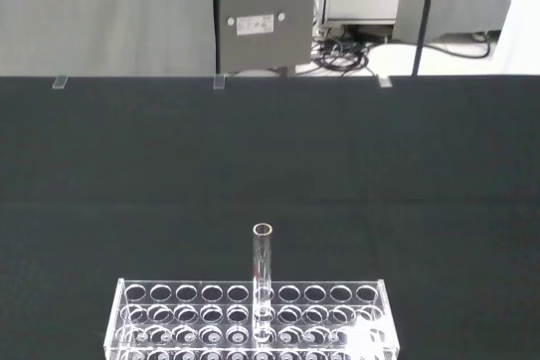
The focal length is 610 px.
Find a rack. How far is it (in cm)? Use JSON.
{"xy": [252, 343], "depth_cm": 54.8}
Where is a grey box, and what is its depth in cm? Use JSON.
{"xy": [265, 30], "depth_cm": 204.5}
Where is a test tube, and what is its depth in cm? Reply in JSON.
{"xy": [263, 264], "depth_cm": 52.3}
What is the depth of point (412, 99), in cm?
96.6
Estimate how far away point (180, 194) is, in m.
0.788
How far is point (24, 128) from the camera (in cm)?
90.2
